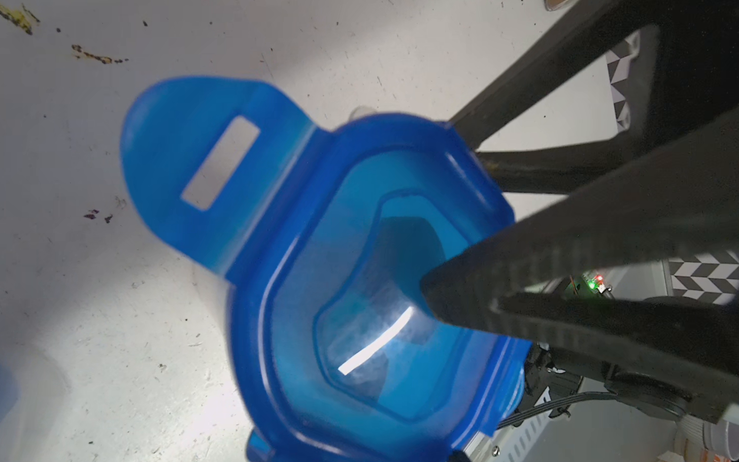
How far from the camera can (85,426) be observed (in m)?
0.154

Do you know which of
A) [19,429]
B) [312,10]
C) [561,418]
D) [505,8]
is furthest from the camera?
[561,418]

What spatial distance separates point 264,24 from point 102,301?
0.167 m

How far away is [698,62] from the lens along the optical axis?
0.291 feet

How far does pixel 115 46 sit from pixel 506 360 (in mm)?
212

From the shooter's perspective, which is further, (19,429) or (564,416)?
(564,416)

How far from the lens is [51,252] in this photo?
0.151 m

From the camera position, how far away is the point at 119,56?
0.554 ft

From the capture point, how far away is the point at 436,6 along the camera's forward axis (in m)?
0.284

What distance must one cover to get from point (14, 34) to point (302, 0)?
0.141 metres

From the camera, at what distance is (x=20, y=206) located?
14.7 centimetres

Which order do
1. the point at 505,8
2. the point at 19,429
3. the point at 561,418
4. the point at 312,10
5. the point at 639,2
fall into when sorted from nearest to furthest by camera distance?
1. the point at 639,2
2. the point at 19,429
3. the point at 312,10
4. the point at 505,8
5. the point at 561,418

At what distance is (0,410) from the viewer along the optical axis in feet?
0.456

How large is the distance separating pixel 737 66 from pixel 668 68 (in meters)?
0.014

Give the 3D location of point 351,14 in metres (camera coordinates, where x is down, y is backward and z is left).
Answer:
(-0.133, -0.241, 0.012)

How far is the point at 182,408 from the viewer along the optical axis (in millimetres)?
178

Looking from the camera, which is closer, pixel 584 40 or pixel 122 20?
pixel 584 40

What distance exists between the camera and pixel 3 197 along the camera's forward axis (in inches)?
5.67

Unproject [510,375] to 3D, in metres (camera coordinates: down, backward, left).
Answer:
(0.044, -0.107, -0.045)

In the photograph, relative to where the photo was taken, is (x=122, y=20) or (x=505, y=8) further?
(x=505, y=8)

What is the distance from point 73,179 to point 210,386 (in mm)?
119

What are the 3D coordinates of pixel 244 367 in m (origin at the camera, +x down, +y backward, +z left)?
(0.028, -0.070, 0.027)

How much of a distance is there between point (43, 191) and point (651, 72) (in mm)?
226
